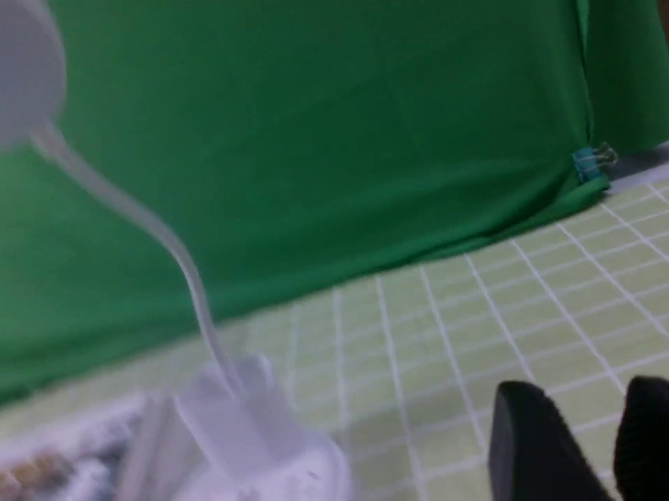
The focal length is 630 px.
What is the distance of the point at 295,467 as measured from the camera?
15.05 inches

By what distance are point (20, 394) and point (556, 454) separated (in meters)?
0.648

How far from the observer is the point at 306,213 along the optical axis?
0.664 m

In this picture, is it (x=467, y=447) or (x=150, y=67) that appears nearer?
(x=467, y=447)

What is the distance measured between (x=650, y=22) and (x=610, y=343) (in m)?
0.363

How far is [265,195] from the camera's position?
2.149ft

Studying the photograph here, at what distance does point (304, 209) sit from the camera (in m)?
0.664

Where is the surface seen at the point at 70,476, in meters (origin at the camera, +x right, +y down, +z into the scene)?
(-0.187, 0.160, 0.448)

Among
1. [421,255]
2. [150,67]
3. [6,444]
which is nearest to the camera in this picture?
[6,444]

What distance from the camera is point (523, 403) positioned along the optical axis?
106 mm

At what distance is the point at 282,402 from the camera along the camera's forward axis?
16.87 inches

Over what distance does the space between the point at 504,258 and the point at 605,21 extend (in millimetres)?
264

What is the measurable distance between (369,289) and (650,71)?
36.7 centimetres

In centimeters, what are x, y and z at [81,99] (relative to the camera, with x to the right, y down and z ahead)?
(-23.6, -14.1, 59.4)

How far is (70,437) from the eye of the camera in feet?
1.605

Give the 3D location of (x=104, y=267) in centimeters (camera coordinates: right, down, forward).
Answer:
(-24.9, 1.9, 68.7)

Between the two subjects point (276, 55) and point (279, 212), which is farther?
point (279, 212)

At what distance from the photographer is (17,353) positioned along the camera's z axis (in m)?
0.683

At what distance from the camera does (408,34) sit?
592 mm

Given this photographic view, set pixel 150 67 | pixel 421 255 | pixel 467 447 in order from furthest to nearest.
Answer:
pixel 421 255
pixel 150 67
pixel 467 447

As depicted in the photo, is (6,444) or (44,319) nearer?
(6,444)

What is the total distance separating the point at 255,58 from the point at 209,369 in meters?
0.317

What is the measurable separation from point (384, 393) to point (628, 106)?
43.2 cm
